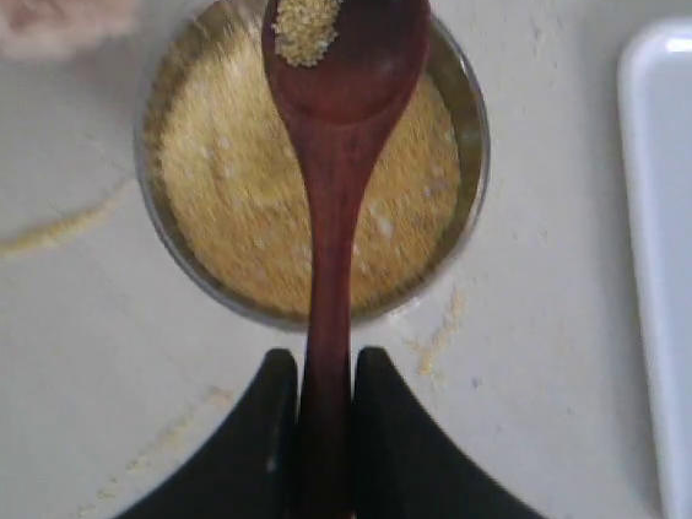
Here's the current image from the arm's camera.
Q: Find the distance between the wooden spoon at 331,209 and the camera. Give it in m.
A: 0.11 m.
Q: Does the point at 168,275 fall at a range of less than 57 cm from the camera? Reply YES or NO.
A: YES
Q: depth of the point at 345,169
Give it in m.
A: Roughly 0.11 m.
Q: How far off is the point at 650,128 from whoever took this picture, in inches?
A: Roughly 12 in from the viewpoint.
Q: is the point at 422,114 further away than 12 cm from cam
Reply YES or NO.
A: YES
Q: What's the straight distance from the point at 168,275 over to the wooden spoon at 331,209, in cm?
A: ~20 cm
